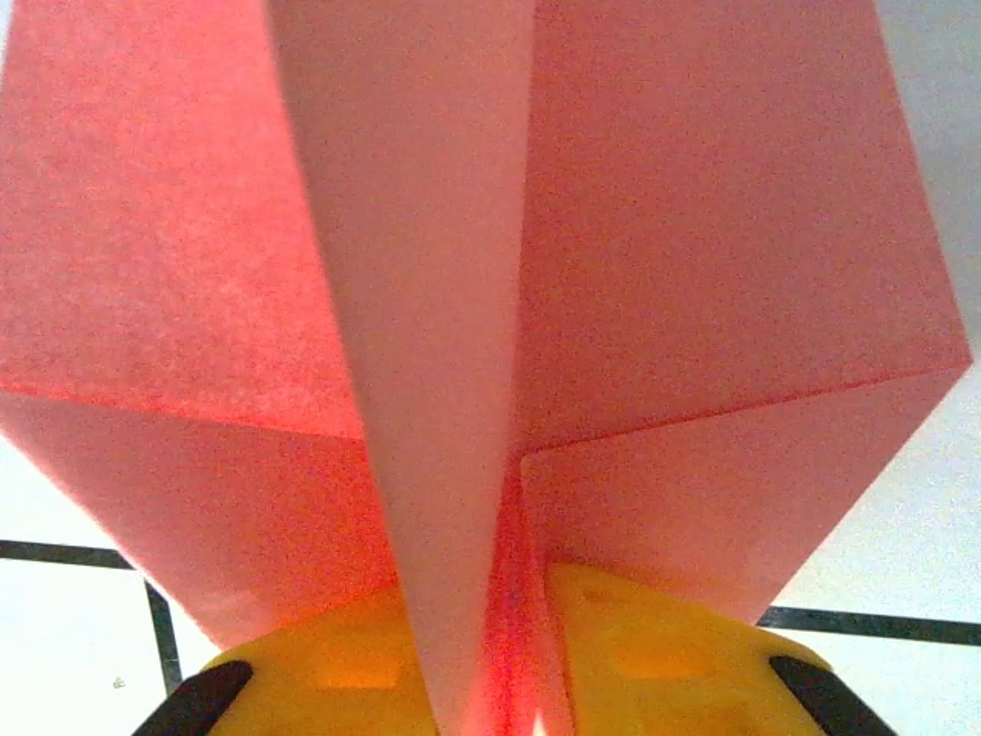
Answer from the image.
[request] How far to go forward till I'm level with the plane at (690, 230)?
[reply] approx. 0.8 cm
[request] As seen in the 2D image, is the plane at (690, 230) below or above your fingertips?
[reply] above
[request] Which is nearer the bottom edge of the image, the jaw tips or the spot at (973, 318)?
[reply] the jaw tips
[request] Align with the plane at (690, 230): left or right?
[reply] right
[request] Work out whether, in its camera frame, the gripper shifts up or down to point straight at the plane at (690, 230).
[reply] up
